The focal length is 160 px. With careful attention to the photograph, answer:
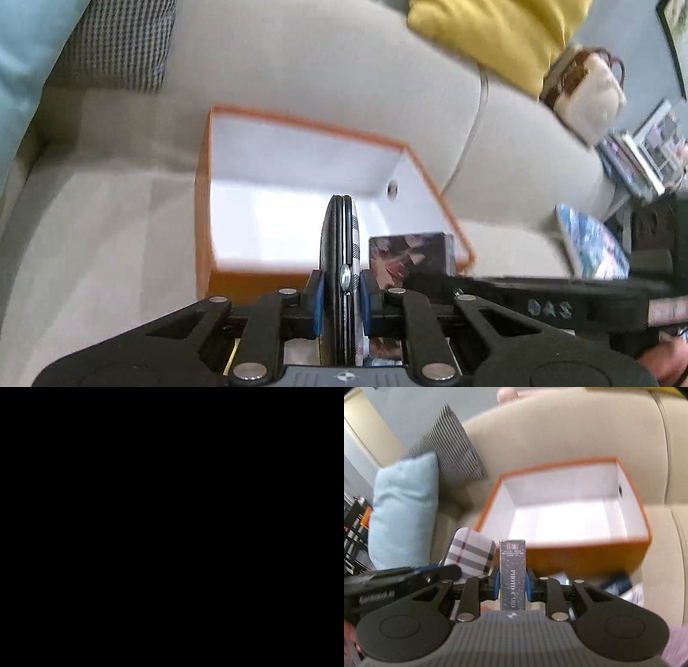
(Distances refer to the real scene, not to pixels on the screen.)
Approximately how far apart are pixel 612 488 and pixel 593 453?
110mm

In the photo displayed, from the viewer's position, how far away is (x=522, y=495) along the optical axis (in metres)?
0.452

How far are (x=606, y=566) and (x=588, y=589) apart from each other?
21.9 cm

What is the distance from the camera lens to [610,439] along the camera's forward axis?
0.288m

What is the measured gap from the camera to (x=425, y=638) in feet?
0.132

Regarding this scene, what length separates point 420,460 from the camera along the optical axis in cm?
38.8

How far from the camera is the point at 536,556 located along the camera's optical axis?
10.67 inches

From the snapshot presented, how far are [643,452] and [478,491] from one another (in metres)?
0.514

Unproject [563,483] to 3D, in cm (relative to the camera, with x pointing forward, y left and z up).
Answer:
(39.7, -12.0, 13.6)

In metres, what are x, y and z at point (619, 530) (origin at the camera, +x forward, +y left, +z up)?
(0.324, -0.240, 0.009)

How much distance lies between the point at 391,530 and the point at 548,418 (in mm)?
532

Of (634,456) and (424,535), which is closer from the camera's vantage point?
(634,456)

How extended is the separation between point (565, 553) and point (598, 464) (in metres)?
0.255

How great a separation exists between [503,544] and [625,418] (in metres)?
0.413

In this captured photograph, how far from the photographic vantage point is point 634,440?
261mm

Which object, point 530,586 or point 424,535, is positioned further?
point 424,535

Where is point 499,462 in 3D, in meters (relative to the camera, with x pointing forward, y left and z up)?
(0.424, 0.053, 0.208)

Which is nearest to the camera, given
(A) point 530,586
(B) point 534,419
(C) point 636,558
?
(A) point 530,586

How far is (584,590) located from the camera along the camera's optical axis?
3.12 inches

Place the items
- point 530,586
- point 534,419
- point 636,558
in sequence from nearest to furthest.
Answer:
point 530,586 → point 636,558 → point 534,419

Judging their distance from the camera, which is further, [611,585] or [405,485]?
[405,485]

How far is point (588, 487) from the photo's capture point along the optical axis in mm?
381

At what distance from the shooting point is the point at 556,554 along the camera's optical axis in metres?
0.255
